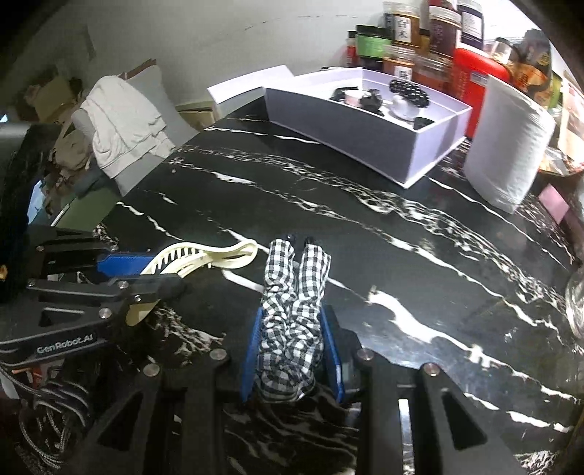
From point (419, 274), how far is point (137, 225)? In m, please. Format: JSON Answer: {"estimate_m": 0.273}
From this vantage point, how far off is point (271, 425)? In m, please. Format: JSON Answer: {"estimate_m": 0.098}
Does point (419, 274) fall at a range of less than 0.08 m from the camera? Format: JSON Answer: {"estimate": false}
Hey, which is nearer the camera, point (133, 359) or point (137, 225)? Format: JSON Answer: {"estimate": "point (133, 359)"}
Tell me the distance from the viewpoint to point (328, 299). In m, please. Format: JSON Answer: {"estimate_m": 0.139}
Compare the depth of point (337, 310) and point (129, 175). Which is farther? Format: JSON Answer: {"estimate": "point (129, 175)"}
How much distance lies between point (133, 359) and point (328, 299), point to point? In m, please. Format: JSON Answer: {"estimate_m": 0.152}
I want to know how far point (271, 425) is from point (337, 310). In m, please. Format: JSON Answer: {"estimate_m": 0.081}
